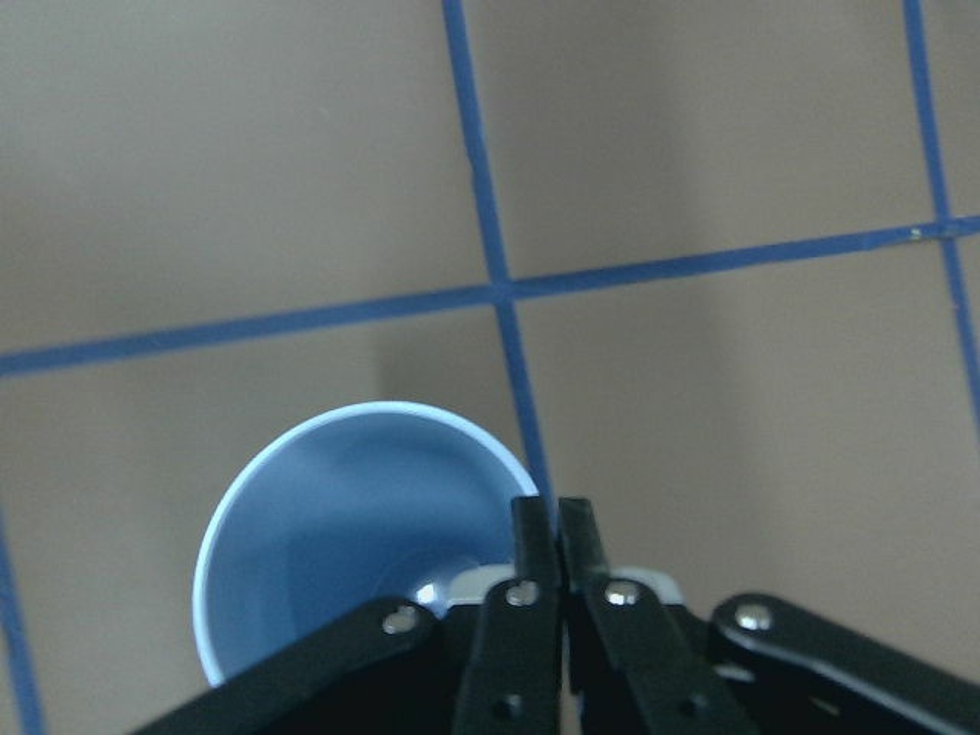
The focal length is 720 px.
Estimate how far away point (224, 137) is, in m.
0.306
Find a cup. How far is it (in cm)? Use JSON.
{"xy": [378, 498], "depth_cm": 22.5}
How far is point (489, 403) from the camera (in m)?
0.332
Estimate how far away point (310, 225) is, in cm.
31.4
